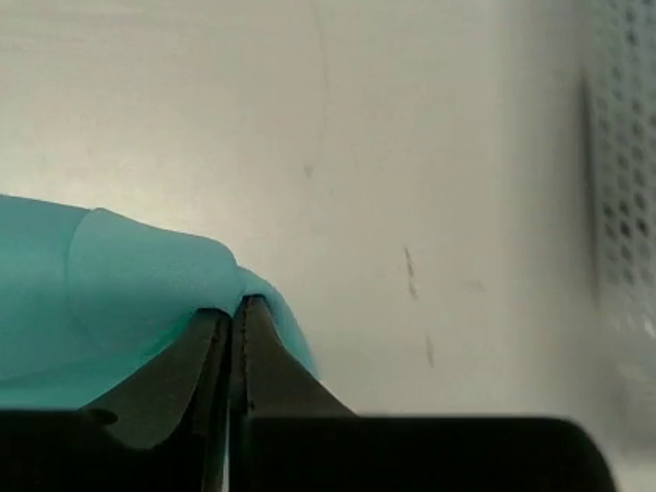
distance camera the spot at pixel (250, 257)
Approximately 27.3 cm.
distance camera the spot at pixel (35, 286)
Approximately 21.7 cm.
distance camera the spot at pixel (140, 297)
Approximately 22.3 cm.
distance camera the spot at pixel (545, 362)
Approximately 31.4 cm.
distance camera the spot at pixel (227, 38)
Approximately 27.9 cm.
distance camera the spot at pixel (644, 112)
Approximately 26.2 cm.
